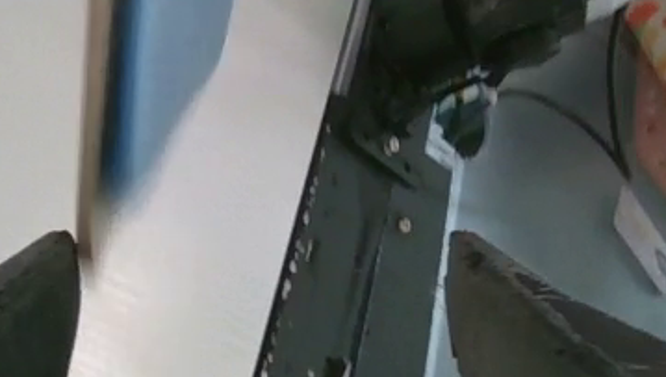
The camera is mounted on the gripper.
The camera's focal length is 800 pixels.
Q: Is the surface at (132, 312) in excess of 0.78 m from the lens?
A: no
Q: How far away from the viewer does the surface at (117, 286) sit, in m?
A: 0.384 m
Q: Estimate depth: the surface at (19, 221). I need it in m.
A: 0.357 m
Q: Which is further into the scene, the surface at (475, 130) or the surface at (312, 359)?
A: the surface at (475, 130)
Q: At what distance from the camera does the surface at (225, 117) appear, in m?
A: 0.462 m
Q: need distance the surface at (475, 130) to the surface at (32, 311)
I need it in m.
A: 0.540 m
Q: how far away is the surface at (32, 311) from the camera in this shot
I need it in m.
A: 0.115 m
Q: The surface at (312, 359) from the surface at (225, 117), distance, in m?
A: 0.147 m
